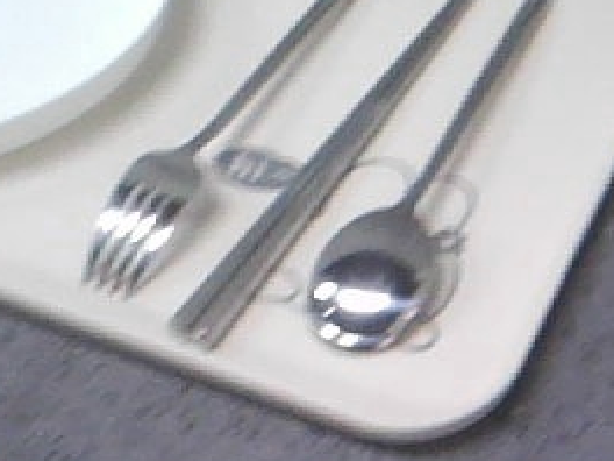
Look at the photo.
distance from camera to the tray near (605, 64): 42 cm
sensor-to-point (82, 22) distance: 44 cm
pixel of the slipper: not in frame
